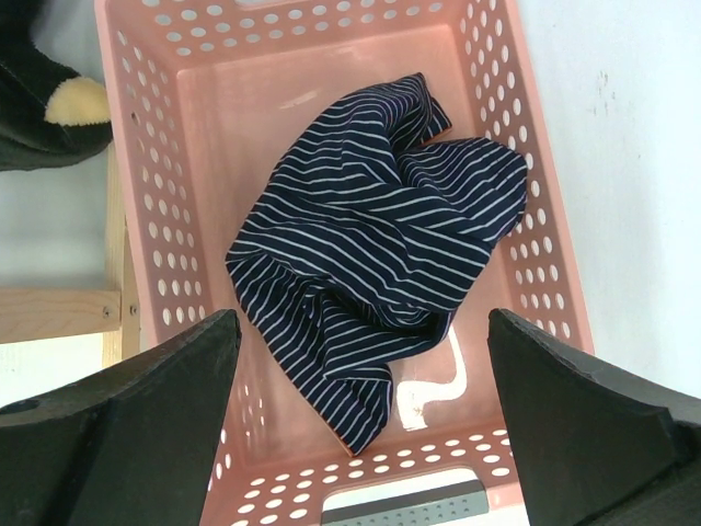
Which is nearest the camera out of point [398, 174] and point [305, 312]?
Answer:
Point [398, 174].
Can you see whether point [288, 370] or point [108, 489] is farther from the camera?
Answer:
Point [288, 370].
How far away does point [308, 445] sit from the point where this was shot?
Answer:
11.8 in.
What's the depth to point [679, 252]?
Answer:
12.2 in.
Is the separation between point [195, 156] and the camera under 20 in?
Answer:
Yes.
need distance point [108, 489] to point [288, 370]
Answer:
8.6 in.
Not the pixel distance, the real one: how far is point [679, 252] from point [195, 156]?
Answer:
13.0 in.
